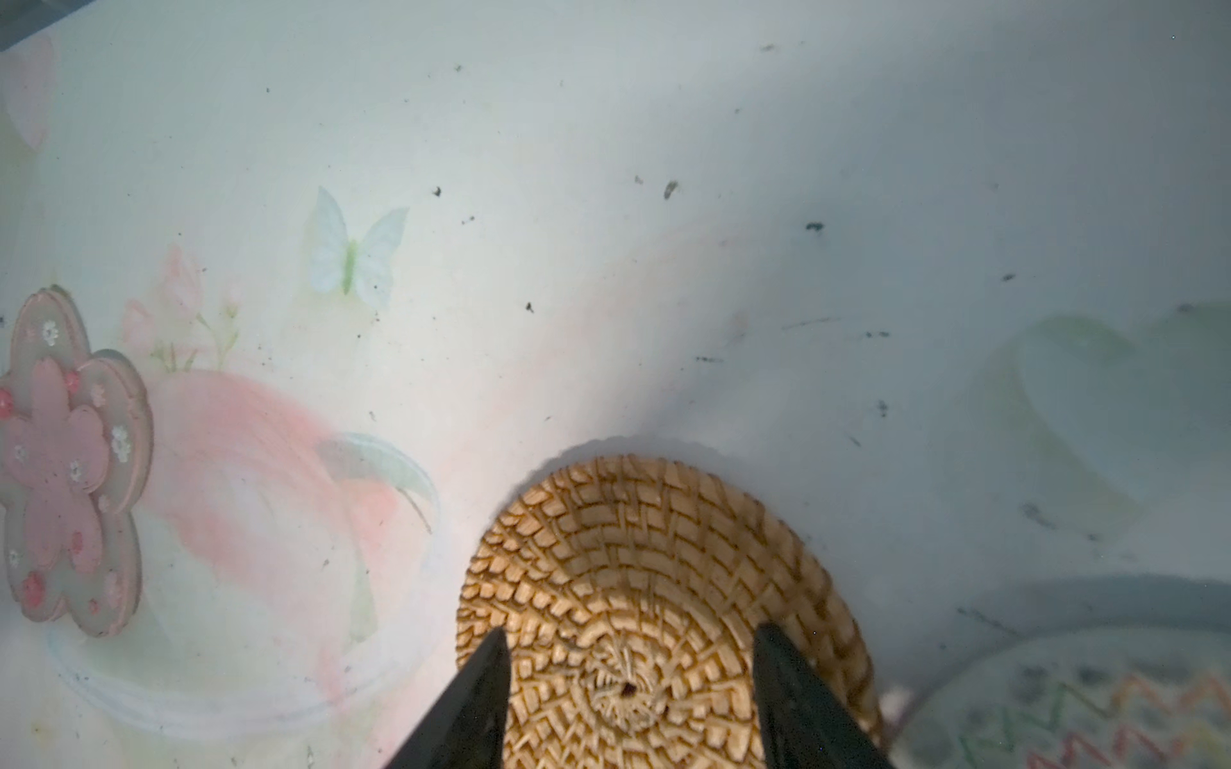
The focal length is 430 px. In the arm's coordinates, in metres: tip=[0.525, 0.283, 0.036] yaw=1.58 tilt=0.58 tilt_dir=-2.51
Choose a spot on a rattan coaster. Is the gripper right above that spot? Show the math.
Rattan coaster: pixel (652, 571)
Where the gripper would land: (637, 624)
Error right in the picture ≈ 0.003 m
Error up in the picture ≈ 0.012 m
Picture right, in the arm's axes = (cos(yaw), sin(yaw)) = (cos(1.58), sin(1.58)) = (-0.009, 1.000)
Picture up, in the arm's axes = (-sin(yaw), cos(yaw)) = (-1.000, -0.009)
Move = error right × picture right + error up × picture up = 0.003 × (-0.009, 1.000) + 0.012 × (-1.000, -0.009) = (-0.012, 0.003) m
Goal = tip + move = (0.525, 0.283) + (-0.012, 0.003) = (0.513, 0.286) m
Length of the move = √((-0.012)² + 0.003²) = 0.012 m
Lined up (within 0.02 m)? 0.012 < 0.02, so yes
